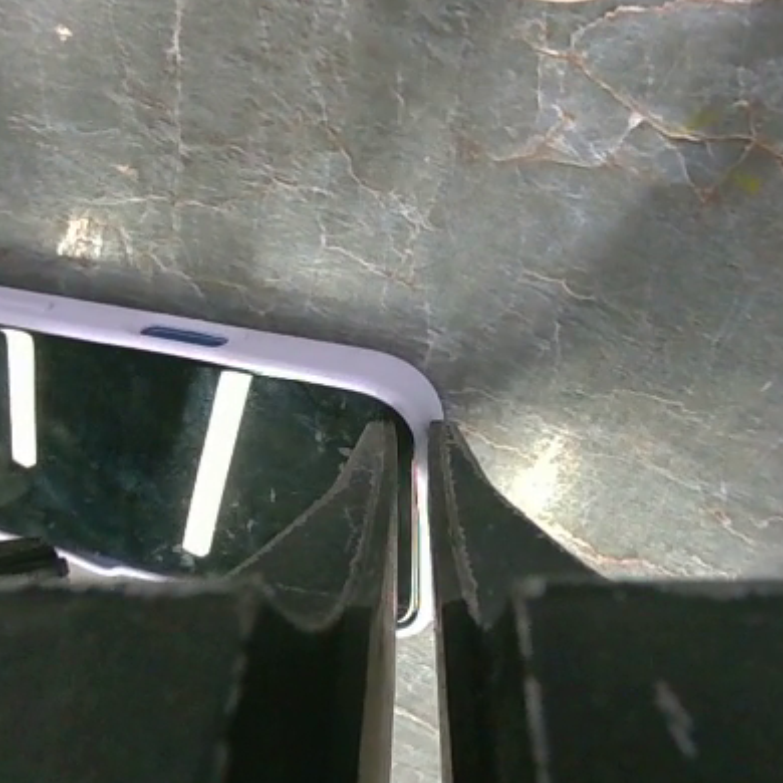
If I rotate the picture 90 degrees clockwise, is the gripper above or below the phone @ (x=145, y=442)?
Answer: Below.
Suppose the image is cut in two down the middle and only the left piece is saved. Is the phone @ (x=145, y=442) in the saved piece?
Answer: Yes.
